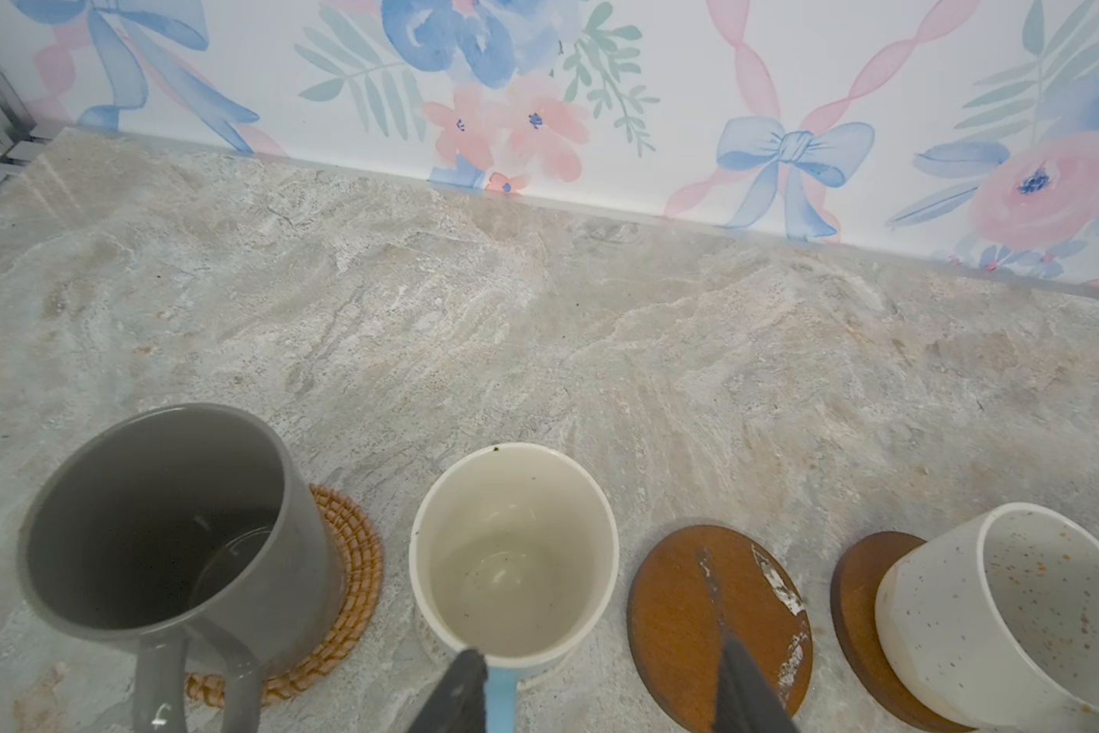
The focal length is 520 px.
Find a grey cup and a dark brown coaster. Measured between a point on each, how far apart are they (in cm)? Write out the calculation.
Grey cup: pixel (178, 559), depth ≈ 24.7 cm
Dark brown coaster: pixel (709, 584), depth ≈ 31.4 cm
Difference across the image ≈ 26.9 cm
Depth difference = 31.4 - 24.7 = 6.7 cm
Straight-line distance = √(difference across the image² + depth difference²) = √(26.9² + 6.7²) = 27.7 cm
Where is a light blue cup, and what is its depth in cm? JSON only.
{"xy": [492, 574], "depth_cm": 29.6}
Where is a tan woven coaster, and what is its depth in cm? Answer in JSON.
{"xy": [353, 532], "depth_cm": 30.2}
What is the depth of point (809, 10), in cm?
40.2
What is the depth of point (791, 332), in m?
0.46
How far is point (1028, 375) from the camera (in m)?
0.48
